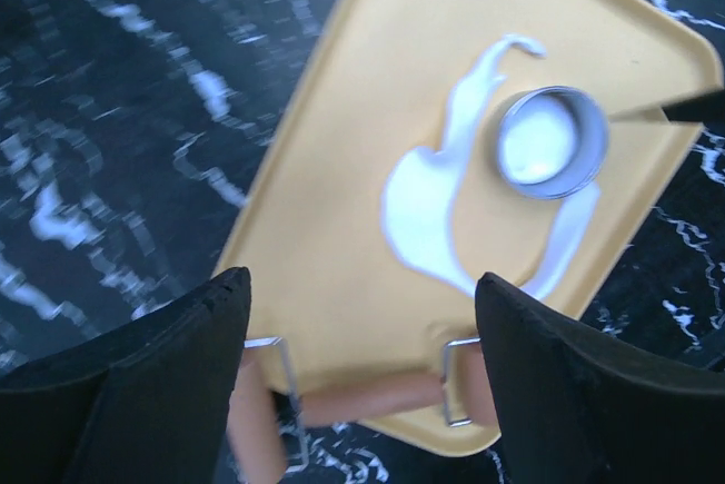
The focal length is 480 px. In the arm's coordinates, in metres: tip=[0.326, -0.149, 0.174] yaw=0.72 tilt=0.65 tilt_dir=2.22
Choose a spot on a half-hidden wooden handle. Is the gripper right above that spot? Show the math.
Half-hidden wooden handle: at (405, 392)
Going straight down, the gripper lands at: (350, 194)
Error right in the picture ≈ 0.033 m
Error up in the picture ≈ -0.120 m
Picture right, in the arm's axes = (cos(yaw), sin(yaw)) = (cos(0.72), sin(0.72)) = (0.752, 0.659)
Picture up, in the arm's axes = (-sin(yaw), cos(yaw)) = (-0.659, 0.752)
Move = error right × picture right + error up × picture up = 0.033 × (0.752, 0.659) + (-0.120) × (-0.659, 0.752) = (0.104, -0.068) m
Goal = tip + move = (0.326, -0.149) + (0.104, -0.068) = (0.430, -0.217) m
Length of the move = √(0.104² + (-0.068)²) = 0.124 m
Lined up (within 0.02 m)? 0.124 ≥ 0.02, so no
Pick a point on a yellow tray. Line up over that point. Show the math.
Yellow tray: at (365, 316)
Going straight down, the gripper lands at: (350, 194)
Error right in the picture ≈ 0.009 m
Error up in the picture ≈ -0.081 m
Picture right, in the arm's axes = (cos(yaw), sin(yaw)) = (cos(0.72), sin(0.72)) = (0.752, 0.659)
Picture up, in the arm's axes = (-sin(yaw), cos(yaw)) = (-0.659, 0.752)
Move = error right × picture right + error up × picture up = 0.009 × (0.752, 0.659) + (-0.081) × (-0.659, 0.752) = (0.060, -0.055) m
Goal = tip + move = (0.326, -0.149) + (0.060, -0.055) = (0.386, -0.204) m
Length of the move = √(0.060² + (-0.055)²) = 0.081 m
Already lined up (within 0.02 m)? 0.081 ≥ 0.02, so no
